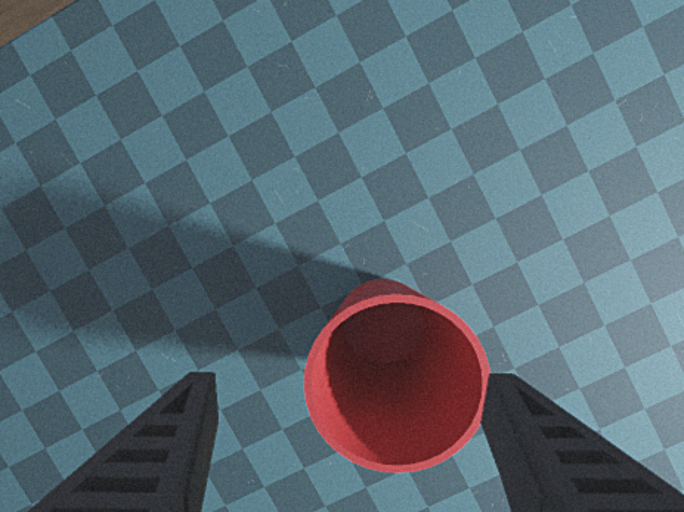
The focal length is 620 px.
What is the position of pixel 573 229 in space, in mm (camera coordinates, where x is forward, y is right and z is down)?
(337, 123, -14)

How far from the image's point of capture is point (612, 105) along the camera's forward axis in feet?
1.083

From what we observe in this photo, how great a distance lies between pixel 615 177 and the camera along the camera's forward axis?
33.4 cm

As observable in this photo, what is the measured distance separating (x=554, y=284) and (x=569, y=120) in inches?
3.38

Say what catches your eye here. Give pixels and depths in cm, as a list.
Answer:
- cup [395, 379]: 32.0 cm

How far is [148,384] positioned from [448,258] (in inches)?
7.24

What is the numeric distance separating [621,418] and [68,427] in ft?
1.033

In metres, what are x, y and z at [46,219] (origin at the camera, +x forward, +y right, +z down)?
(0.342, -0.165, -0.021)

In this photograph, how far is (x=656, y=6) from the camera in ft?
1.064

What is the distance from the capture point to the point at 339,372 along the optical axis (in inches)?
11.65

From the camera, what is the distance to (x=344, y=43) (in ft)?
1.078

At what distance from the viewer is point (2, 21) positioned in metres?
1.186

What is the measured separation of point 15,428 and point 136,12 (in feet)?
0.809

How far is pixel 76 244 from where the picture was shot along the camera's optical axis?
343 mm

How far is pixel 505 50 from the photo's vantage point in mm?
328
